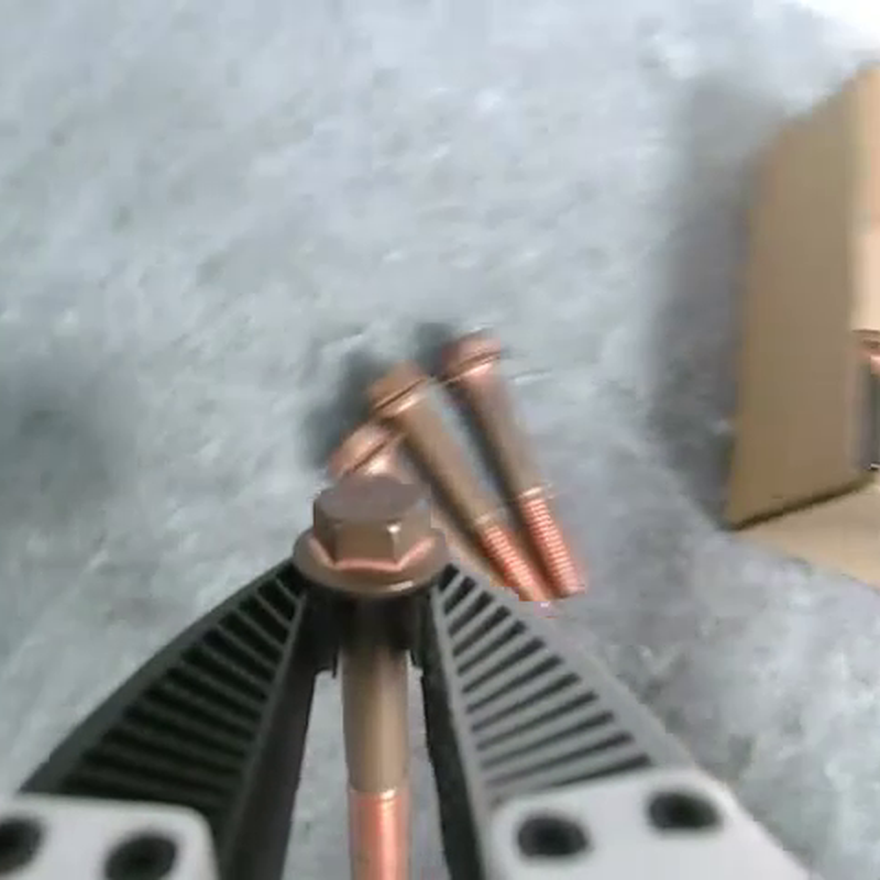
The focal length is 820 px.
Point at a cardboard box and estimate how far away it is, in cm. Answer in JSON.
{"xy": [807, 481], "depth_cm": 22.3}
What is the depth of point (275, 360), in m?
0.222
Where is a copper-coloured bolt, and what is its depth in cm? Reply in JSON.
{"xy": [472, 356], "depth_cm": 22.6}
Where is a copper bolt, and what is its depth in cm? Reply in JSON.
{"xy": [398, 395], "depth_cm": 21.5}
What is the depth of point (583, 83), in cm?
29.9
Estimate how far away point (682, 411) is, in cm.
26.2
